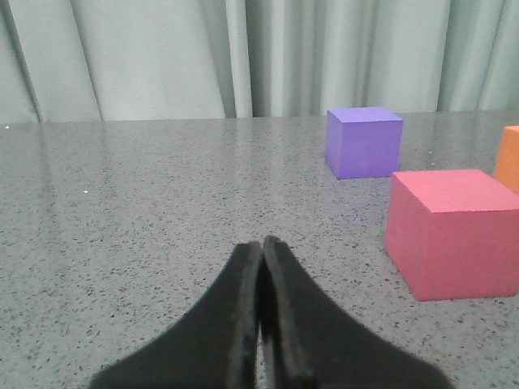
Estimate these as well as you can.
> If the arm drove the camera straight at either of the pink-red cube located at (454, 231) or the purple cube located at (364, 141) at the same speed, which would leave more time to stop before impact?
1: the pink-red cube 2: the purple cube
2
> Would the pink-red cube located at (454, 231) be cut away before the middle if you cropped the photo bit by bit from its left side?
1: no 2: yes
1
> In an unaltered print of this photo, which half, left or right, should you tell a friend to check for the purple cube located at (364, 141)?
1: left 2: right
2
